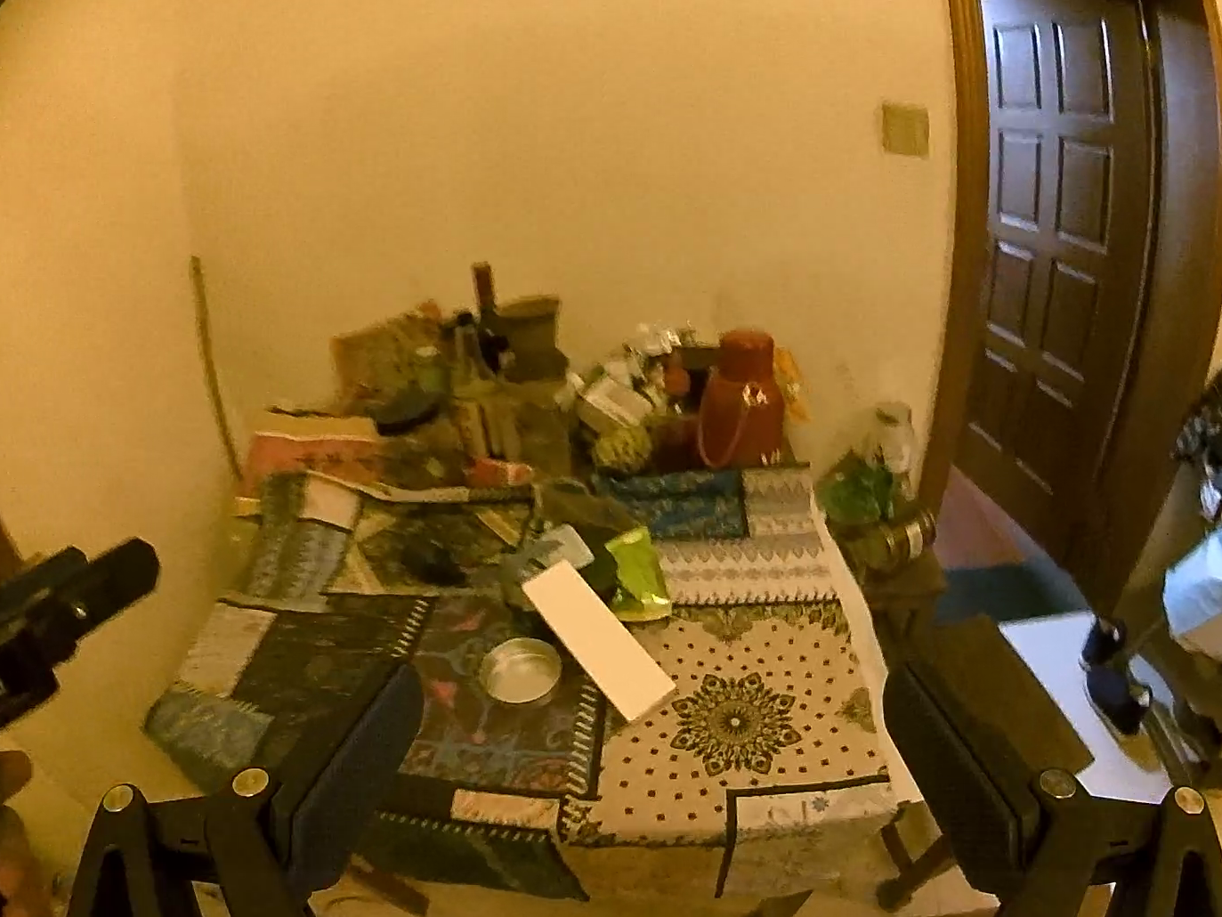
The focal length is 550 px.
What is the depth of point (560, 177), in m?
0.730
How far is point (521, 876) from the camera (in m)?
0.413
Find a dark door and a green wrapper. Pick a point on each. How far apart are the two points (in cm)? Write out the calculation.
Dark door: at (1075, 280), depth ≈ 113.5 cm
Green wrapper: at (636, 579), depth ≈ 49.9 cm
Difference across the image ≈ 147.3 cm
Depth difference = 113.5 − 49.9 = 63.6 cm
Straight-line distance = √(difference across the image² + depth difference²) = √(147.3² + 63.6²) = 160.4 cm
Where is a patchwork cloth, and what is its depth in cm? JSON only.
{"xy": [755, 779], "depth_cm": 36.1}
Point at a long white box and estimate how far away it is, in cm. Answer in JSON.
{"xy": [599, 641], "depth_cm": 43.8}
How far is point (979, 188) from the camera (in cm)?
67.6
